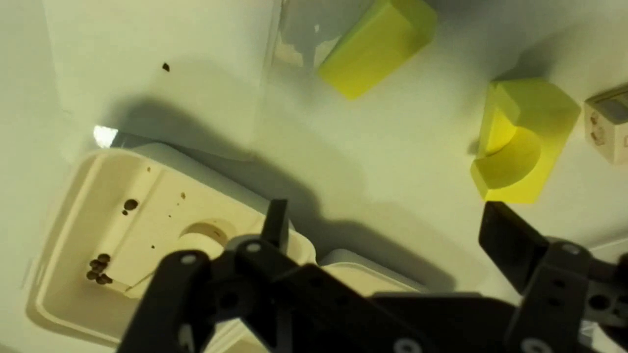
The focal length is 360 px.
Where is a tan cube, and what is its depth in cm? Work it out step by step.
Location: (606, 129)
Edges: (605, 91), (605, 159)
Apparent size = 159 - 91 = 68 px
True size ≈ 4.0 cm
Distance = focal length × true size / apparent size = 360 × 4.0 / 68 = 21.2 cm
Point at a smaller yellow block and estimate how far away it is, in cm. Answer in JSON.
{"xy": [375, 49], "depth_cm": 18.0}
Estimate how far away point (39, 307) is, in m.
0.309
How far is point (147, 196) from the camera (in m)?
0.274
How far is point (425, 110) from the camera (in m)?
0.223
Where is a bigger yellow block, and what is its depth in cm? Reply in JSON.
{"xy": [530, 140], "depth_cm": 19.3}
